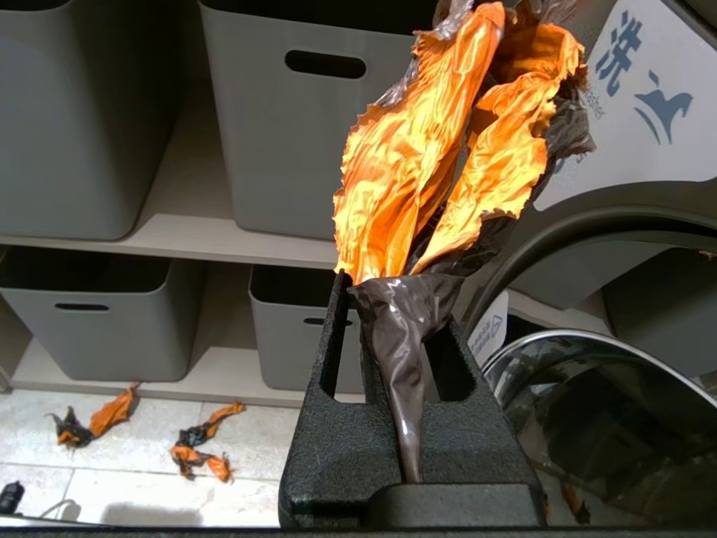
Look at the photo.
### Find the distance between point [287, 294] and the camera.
34.1 inches.

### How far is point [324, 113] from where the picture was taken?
20.3 inches, roughly.

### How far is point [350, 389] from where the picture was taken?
I'd say 36.3 inches.

